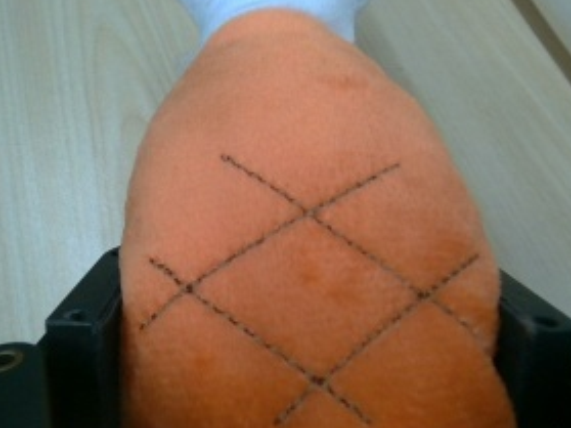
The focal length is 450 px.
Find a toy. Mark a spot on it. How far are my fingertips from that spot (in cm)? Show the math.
Where the fingertips would meet: at (280, 263), depth ≈ 11.2 cm
Toy: at (303, 228), depth ≈ 6.5 cm
Ahead = object depth - fingertip depth = 6.5 - 11.2 = -4.7 cm
Right of the fingertips ≈ 0.0 cm
Down from the fingertips ≈ -0.8 cm
Distance = sqrt(ahead^2 + right^2 + down^2) = sqrt((-4.7)^2 + 0.0^2 + (-0.8)^2) = 4.8 cm
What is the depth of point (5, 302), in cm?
13.7
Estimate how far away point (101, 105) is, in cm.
15.8
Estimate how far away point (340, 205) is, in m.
0.066
